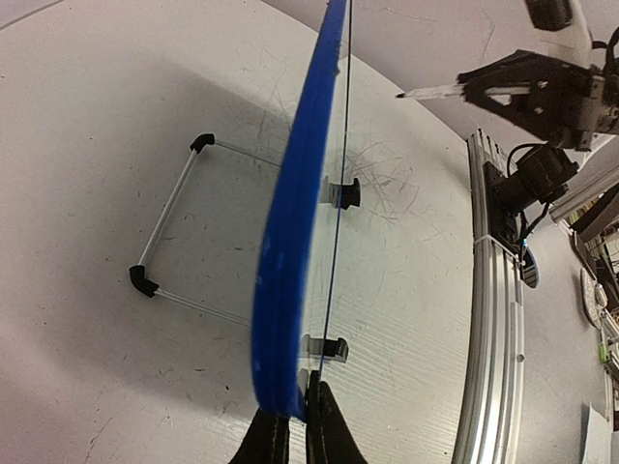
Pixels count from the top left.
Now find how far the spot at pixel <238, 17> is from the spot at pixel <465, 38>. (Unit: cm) Around 40.5 centimeters, point to point.
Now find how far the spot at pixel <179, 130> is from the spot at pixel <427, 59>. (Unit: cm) Around 49.0 centimeters, point to point.
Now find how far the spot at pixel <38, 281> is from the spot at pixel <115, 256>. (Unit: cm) Around 6.4 centimeters, point to point.
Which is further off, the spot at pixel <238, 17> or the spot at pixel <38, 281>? The spot at pixel <238, 17> lies farther out.
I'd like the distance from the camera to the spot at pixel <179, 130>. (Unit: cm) It's roughly 29.9 centimeters from the lens.
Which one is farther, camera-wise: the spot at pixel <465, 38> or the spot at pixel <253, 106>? The spot at pixel <465, 38> is further.
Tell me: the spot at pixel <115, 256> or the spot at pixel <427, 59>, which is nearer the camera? The nearer one is the spot at pixel <115, 256>.
